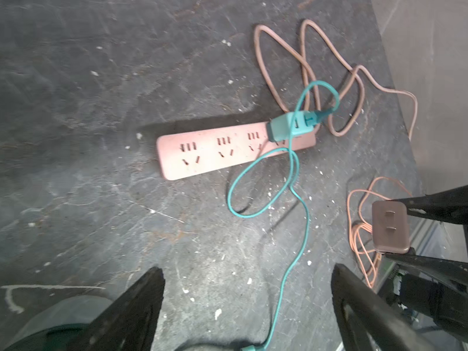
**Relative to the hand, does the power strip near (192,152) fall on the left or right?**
left

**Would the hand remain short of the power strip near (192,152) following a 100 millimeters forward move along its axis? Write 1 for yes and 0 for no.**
1

